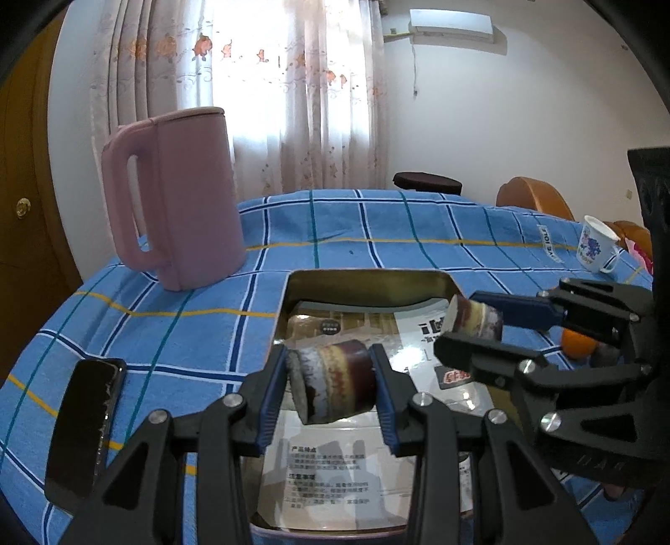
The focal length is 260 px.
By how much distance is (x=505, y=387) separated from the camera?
0.080 m

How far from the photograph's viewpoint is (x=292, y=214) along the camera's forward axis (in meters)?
0.393

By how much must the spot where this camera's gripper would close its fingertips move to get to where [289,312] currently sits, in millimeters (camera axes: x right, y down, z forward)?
(-35, -11, 104)

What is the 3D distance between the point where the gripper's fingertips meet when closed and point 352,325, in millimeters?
102

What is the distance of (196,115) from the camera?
20.3 cm

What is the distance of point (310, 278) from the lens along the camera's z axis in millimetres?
231

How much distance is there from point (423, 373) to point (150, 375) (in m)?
0.227

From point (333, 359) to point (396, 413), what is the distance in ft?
0.108

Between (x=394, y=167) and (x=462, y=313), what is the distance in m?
2.643

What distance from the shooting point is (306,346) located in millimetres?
210

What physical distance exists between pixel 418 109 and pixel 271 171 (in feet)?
6.013

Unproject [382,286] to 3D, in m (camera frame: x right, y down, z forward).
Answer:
(0.050, 0.000, 0.234)

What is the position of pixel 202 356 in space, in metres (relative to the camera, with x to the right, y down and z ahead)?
(-0.107, 0.059, 0.195)

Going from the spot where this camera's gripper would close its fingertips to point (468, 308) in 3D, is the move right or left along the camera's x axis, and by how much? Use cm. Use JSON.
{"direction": "right", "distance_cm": 7.1}

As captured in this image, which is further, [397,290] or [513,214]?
[513,214]

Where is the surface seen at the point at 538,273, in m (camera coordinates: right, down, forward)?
(0.337, -0.021, 0.305)

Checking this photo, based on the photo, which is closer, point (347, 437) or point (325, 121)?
point (347, 437)

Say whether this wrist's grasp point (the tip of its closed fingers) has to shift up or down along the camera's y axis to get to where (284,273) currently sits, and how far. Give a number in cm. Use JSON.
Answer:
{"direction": "up", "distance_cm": 5.1}

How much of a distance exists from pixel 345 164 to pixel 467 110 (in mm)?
1415

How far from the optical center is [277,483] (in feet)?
0.371

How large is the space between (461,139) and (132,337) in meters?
2.692

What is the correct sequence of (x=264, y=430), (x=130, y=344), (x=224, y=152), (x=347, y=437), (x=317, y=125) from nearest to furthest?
(x=264, y=430)
(x=347, y=437)
(x=130, y=344)
(x=224, y=152)
(x=317, y=125)

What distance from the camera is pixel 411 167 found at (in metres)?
2.288

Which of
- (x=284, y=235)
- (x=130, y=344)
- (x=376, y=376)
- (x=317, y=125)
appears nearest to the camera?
(x=376, y=376)

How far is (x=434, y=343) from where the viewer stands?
0.113m

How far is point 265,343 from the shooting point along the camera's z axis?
0.691 feet

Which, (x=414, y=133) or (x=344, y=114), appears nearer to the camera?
(x=344, y=114)
